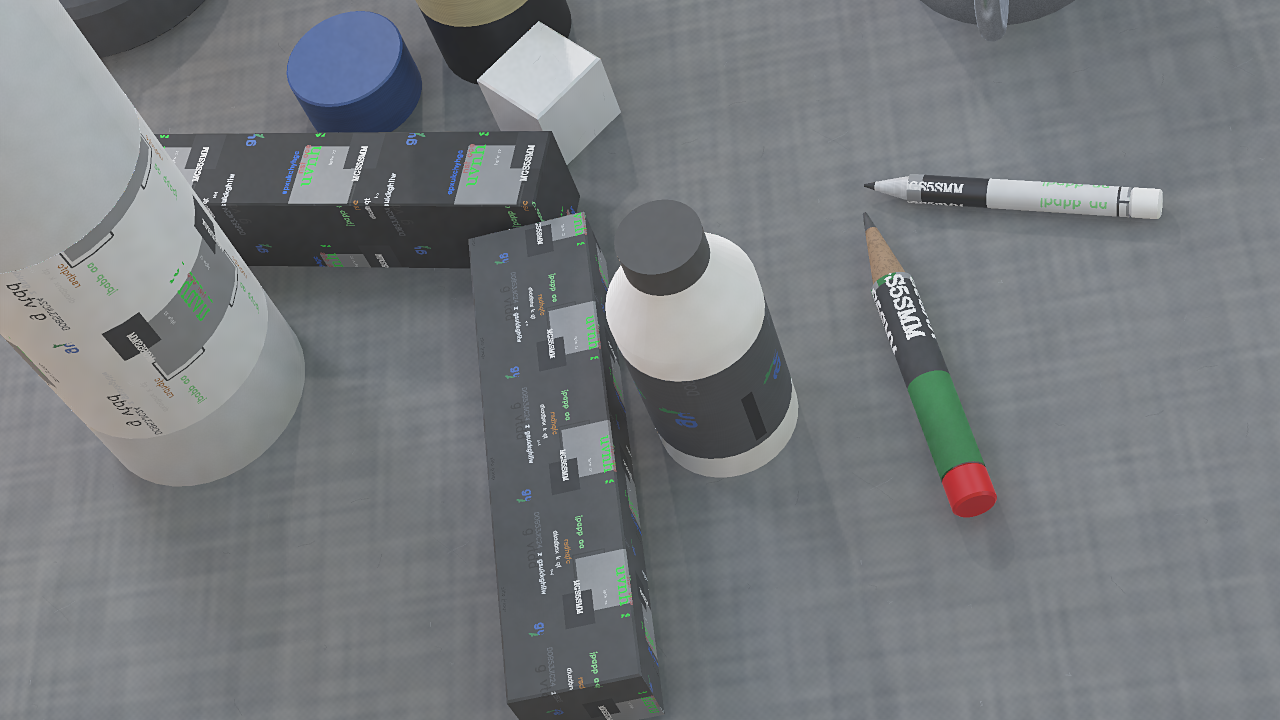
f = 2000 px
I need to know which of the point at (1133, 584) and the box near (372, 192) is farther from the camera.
Of the point at (1133, 584) and the box near (372, 192), the more distant from the viewpoint is the box near (372, 192).

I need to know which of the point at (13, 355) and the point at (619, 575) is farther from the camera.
Of the point at (13, 355) and the point at (619, 575), the more distant from the viewpoint is the point at (13, 355).

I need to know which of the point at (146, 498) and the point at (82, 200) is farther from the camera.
Of the point at (146, 498) and the point at (82, 200), the more distant from the viewpoint is the point at (146, 498).

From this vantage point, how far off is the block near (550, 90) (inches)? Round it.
The depth of the block near (550, 90) is 32 in.

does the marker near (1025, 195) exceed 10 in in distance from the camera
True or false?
true

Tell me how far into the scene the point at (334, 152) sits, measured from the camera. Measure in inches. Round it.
The point at (334, 152) appears at a camera distance of 32 in.

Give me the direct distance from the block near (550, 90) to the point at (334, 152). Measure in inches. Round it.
The block near (550, 90) and the point at (334, 152) are 4 in apart.

